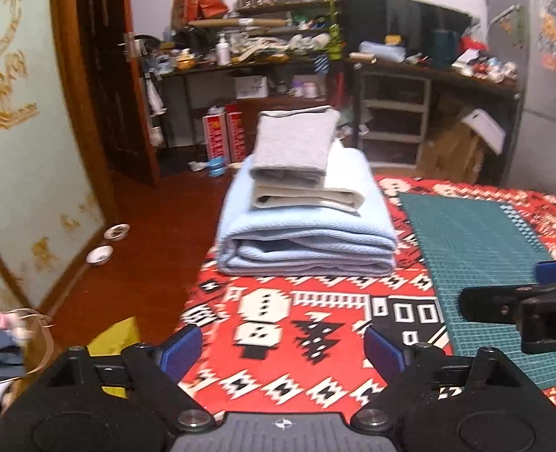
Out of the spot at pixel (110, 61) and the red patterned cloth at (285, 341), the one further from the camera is the spot at pixel (110, 61).
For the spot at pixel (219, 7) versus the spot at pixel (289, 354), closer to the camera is the spot at pixel (289, 354).
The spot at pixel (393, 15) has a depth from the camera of 1460 millimetres.
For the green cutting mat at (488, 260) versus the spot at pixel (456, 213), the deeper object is the spot at pixel (456, 213).
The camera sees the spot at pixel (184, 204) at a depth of 1661 millimetres.
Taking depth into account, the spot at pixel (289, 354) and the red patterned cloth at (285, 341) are 17 millimetres apart.
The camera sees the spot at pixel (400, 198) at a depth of 586 millimetres.
